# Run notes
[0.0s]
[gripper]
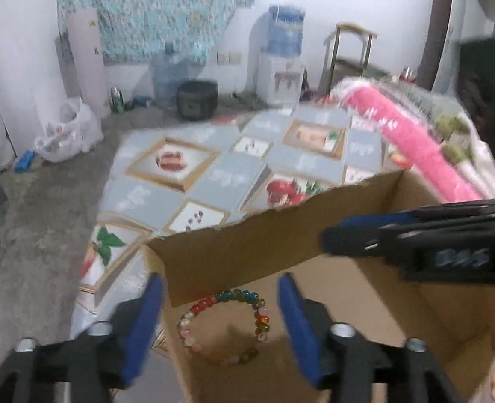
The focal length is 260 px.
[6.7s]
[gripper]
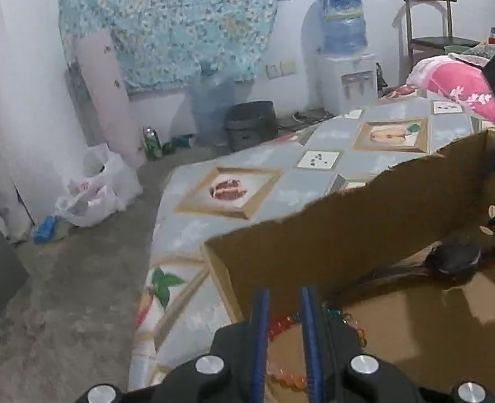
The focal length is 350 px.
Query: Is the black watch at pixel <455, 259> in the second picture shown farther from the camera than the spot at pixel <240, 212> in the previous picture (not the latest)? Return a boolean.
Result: False
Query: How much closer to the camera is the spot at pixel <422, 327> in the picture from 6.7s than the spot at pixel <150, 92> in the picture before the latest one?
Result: 4.8 feet.
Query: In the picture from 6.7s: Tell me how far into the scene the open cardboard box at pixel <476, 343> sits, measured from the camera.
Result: 0.7 feet.
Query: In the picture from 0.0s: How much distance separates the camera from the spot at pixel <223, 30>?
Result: 5.1 feet.
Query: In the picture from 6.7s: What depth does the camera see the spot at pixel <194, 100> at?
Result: 6.0 feet.
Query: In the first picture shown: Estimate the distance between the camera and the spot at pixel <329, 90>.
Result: 6.5 feet.
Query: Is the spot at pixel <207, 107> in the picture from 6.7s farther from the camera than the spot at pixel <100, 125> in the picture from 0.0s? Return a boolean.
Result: True
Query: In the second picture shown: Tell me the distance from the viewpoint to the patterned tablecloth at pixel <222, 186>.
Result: 1.7 feet.
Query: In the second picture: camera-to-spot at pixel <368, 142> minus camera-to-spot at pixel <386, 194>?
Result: 0.9 feet.
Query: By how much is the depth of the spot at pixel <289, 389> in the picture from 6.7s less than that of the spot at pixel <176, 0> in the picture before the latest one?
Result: 3.5 feet.
